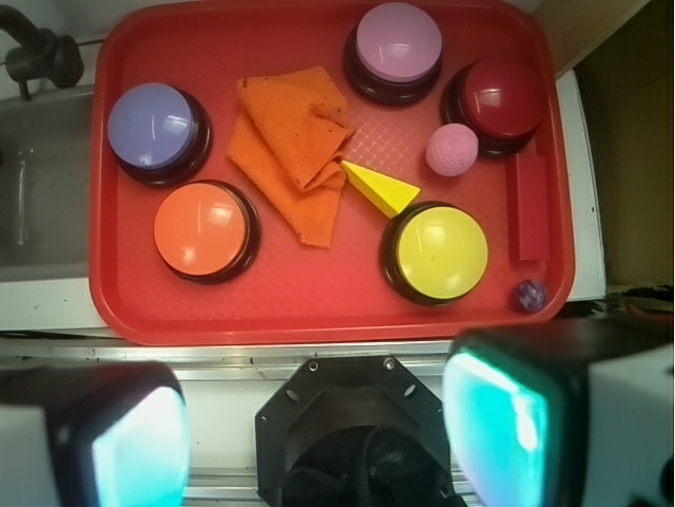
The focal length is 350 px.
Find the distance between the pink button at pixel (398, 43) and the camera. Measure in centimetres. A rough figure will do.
Estimated at 27cm.
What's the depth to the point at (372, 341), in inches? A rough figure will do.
Around 12in.
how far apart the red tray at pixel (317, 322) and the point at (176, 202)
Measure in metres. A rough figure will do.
Roughly 0.15m.
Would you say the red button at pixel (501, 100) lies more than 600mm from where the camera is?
No
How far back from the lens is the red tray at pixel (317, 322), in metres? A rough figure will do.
It's about 0.30m away.
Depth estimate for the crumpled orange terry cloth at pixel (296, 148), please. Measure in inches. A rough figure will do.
About 11in from the camera.
